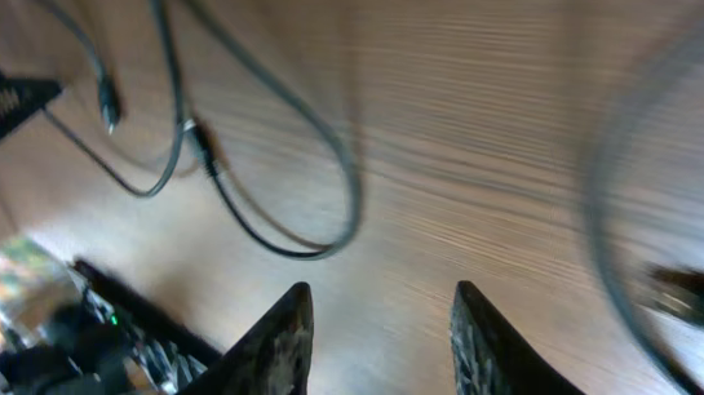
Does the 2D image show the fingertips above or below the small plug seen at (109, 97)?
In the 2D image, the fingertips are below the small plug seen at (109, 97).
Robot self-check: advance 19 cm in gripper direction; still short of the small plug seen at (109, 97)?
yes
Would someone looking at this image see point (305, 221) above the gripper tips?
Yes.
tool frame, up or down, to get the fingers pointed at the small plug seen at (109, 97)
Shift down.
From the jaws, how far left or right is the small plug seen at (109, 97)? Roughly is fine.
Looks like 24 cm left.
